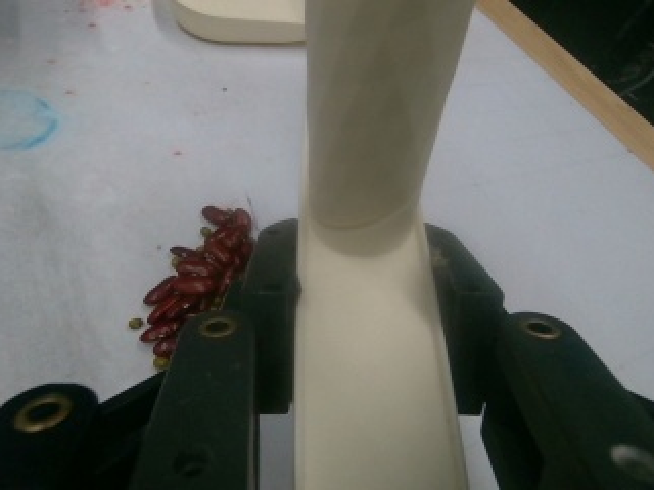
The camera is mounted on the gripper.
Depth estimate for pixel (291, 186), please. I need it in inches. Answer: 9.1 inches
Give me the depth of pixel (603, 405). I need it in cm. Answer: 5.6 centimetres
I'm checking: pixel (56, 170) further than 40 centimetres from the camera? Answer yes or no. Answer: no
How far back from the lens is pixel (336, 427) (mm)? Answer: 70 millimetres
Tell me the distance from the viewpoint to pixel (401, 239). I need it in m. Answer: 0.095 metres
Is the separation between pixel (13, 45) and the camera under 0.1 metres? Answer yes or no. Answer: no
